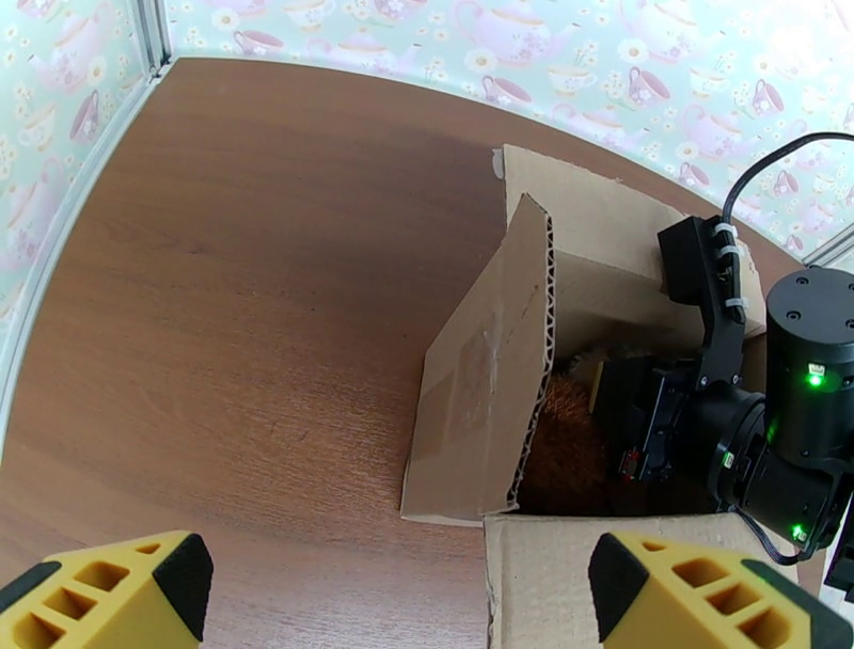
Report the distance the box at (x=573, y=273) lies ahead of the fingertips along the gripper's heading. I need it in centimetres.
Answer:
16.3cm
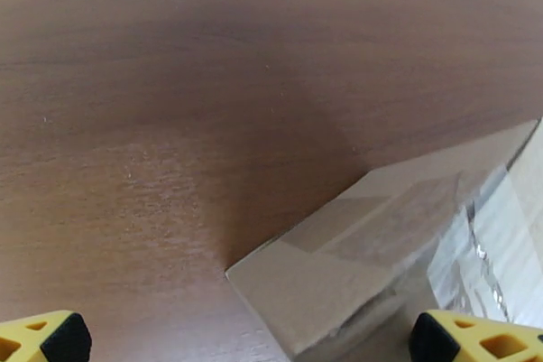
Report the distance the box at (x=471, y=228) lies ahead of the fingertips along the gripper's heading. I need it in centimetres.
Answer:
1.9cm
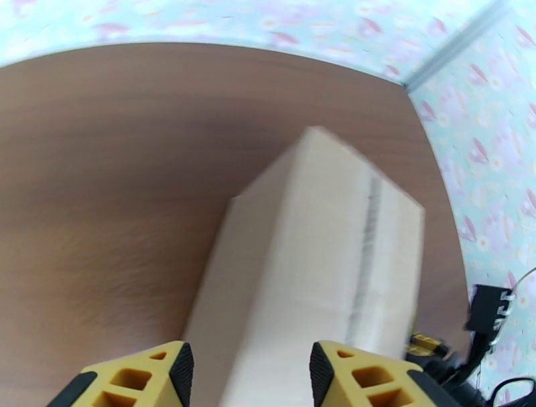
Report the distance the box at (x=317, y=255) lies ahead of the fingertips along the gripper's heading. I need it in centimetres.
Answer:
7.5cm
